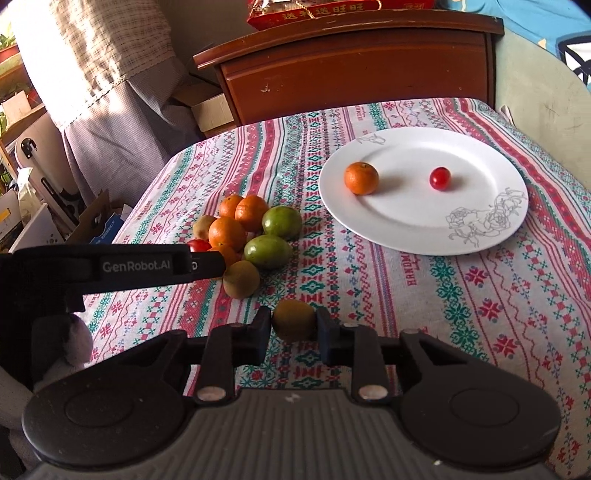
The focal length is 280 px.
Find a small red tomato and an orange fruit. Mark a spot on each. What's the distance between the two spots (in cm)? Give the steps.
Small red tomato: pixel (440, 177), depth: about 21.2 cm
Orange fruit: pixel (362, 179), depth: about 22.3 cm
Difference in the image plane: about 7.1 cm
Depth difference = 22.3 - 21.2 = 1.1 cm
Straight-line distance = sqrt(difference in the image plane^2 + depth difference^2) = sqrt(7.1^2 + 1.1^2) = 7.2 cm
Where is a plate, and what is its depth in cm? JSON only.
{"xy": [483, 207], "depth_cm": 19.2}
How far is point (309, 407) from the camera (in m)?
0.052
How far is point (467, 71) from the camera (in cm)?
29.5
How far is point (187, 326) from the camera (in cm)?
19.5
